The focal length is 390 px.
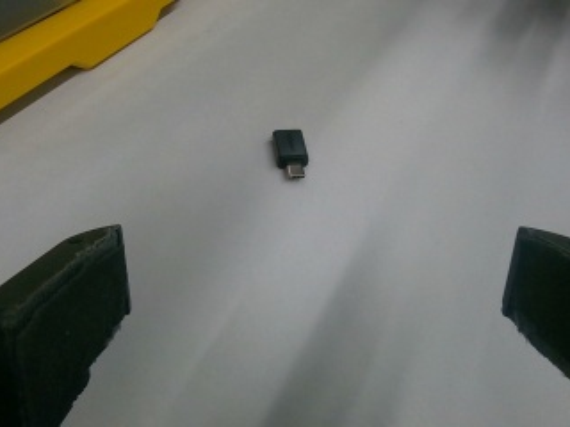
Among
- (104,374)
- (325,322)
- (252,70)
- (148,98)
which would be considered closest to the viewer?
(104,374)

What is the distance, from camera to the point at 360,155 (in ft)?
0.648

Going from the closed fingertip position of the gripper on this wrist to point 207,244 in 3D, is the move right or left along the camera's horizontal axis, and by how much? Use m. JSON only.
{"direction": "left", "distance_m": 0.040}

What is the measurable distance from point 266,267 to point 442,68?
183 mm

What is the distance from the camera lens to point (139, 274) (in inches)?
5.80

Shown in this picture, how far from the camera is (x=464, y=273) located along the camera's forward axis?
0.550ft

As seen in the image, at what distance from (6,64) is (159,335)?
0.131m

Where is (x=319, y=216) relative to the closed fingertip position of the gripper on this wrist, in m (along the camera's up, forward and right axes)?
(0.006, 0.060, 0.007)

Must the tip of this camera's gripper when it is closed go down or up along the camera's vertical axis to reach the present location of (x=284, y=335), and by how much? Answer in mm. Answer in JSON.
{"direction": "down", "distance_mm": 38}

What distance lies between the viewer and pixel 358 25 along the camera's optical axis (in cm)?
26.3

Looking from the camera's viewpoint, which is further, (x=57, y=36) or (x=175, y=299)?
(x=57, y=36)

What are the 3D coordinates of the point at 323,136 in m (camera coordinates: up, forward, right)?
(0.040, 0.201, 0.020)

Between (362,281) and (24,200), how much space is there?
14.3cm

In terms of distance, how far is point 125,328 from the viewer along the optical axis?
136 mm

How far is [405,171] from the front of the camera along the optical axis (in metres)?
0.196

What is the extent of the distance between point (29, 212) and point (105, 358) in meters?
0.070

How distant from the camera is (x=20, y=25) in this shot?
170 mm

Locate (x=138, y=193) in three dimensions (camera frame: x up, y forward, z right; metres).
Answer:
(0.009, 0.167, -0.064)

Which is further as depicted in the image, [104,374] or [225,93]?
[225,93]

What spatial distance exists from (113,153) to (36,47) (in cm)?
5.7

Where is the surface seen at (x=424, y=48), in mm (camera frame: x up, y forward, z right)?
(110, 258, 93)

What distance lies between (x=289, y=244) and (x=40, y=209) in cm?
10.3

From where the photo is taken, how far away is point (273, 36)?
0.243 metres

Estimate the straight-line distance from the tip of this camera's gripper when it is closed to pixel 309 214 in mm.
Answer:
60

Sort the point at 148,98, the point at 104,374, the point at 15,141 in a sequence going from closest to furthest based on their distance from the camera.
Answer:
the point at 104,374
the point at 15,141
the point at 148,98

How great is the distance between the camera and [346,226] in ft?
0.566

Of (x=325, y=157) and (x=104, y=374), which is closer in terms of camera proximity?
(x=104, y=374)
